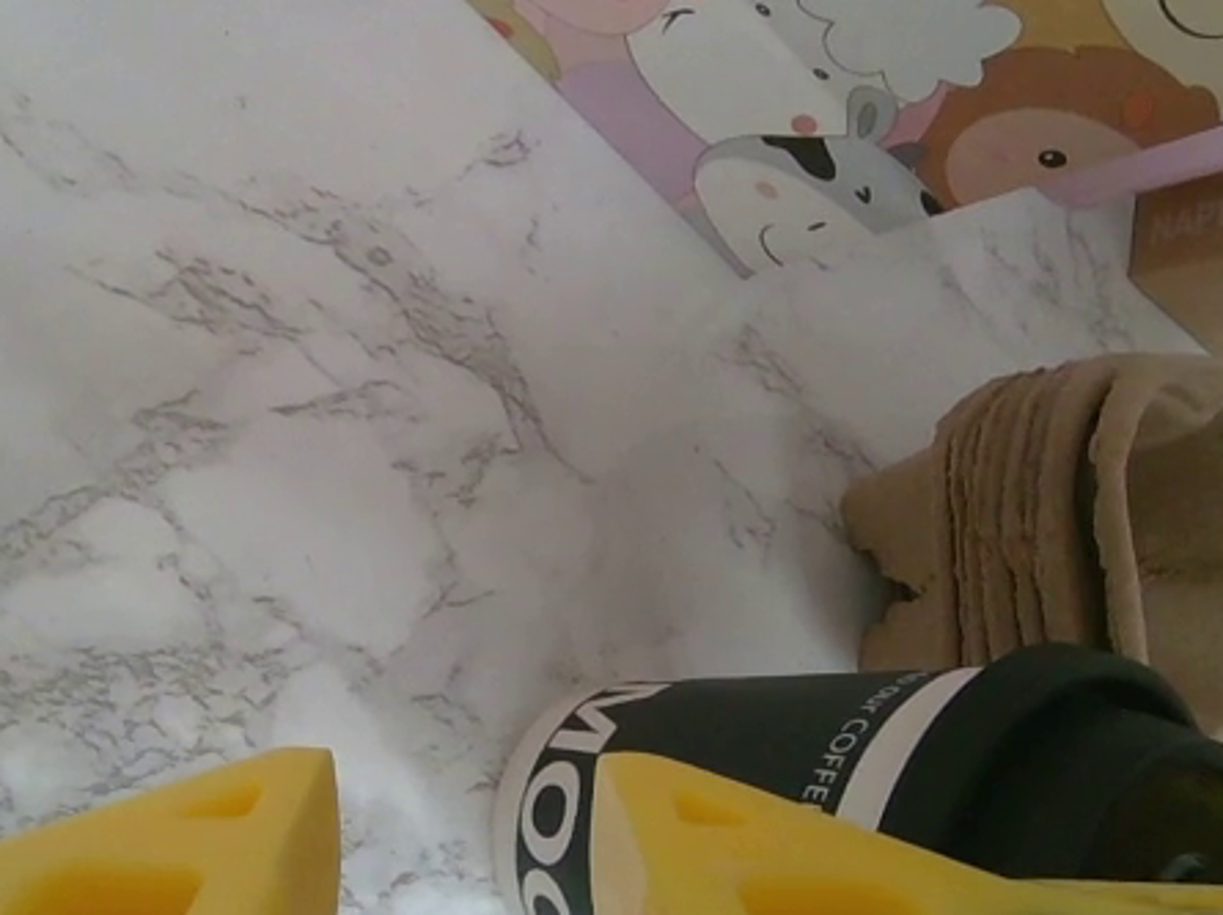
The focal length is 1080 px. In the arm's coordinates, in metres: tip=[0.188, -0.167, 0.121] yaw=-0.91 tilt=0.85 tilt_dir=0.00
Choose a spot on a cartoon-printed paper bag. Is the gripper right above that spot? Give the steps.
Cartoon-printed paper bag: pixel (842, 28)
Going straight down, the gripper lands at: (104, 705)
Error right in the picture: about 0.110 m
Error up in the picture: about 0.129 m
Picture right, in the arm's axes = (cos(yaw), sin(yaw)) = (cos(-0.91), sin(-0.91)) = (0.614, -0.790)
Picture up, in the arm's axes = (-sin(yaw), cos(yaw)) = (0.790, 0.614)
Move = error right * picture right + error up * picture up = 0.110 * (0.614, -0.790) + 0.129 * (0.790, 0.614) = (0.169, -0.008) m
Target = tip + move = (0.188, -0.167) + (0.169, -0.008) = (0.357, -0.175) m
Length of the move = sqrt(0.169^2 + (-0.008)^2) = 0.169 m
Lined up (within 0.02 m)? 0.169 >= 0.02, so no
